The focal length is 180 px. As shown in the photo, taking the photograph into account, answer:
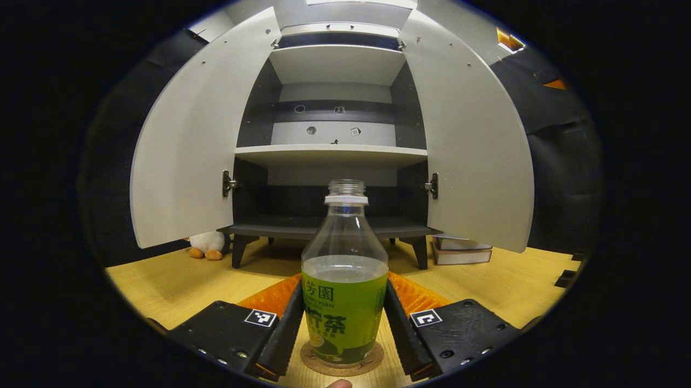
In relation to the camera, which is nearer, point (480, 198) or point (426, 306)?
point (426, 306)

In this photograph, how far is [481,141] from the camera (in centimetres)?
19.0

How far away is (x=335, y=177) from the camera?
0.580m

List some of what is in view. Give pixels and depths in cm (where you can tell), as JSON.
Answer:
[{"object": "grey cabinet", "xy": [332, 155], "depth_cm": 38.5}, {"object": "clear bottle", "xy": [344, 313]}, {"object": "round cork coaster", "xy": [374, 361]}, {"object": "plush toy", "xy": [208, 243], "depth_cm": 35.6}]

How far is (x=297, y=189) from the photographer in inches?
22.43

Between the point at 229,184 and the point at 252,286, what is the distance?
0.247 m

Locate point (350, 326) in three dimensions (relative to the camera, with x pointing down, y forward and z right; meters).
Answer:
(0.100, 0.084, 0.004)

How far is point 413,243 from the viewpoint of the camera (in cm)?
36.9

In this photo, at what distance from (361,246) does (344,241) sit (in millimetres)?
11

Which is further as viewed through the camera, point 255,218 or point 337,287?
point 255,218

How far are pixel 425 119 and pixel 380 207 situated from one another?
14.13 inches

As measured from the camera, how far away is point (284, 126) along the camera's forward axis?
57.9 centimetres

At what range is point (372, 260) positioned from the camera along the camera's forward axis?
0.322ft

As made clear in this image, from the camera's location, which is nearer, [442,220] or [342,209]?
[342,209]

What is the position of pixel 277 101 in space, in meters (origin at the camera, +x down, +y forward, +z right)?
(-0.423, 0.567, -0.270)

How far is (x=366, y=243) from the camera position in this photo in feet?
0.336

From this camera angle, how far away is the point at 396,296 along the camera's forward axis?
94mm

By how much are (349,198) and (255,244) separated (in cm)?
56.4
